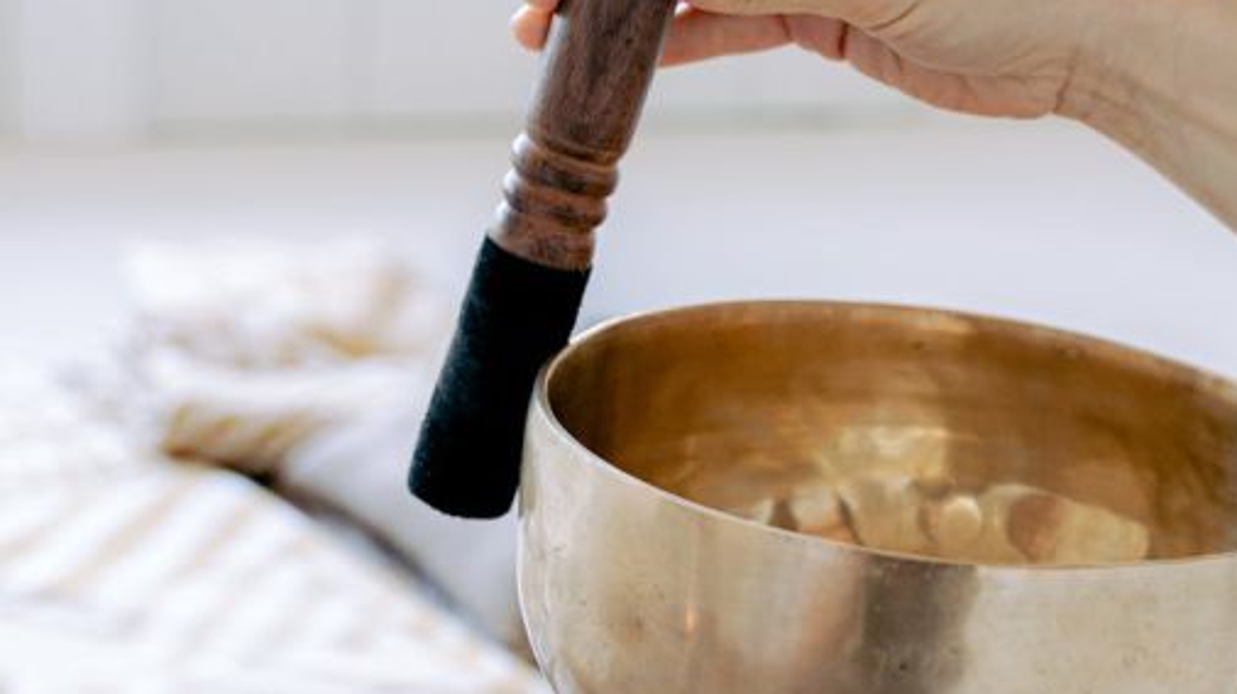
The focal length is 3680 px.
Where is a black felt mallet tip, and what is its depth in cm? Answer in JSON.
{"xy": [492, 382], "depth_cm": 94.6}
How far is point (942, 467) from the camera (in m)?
1.048
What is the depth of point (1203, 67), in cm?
107.5
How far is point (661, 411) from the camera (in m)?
1.003
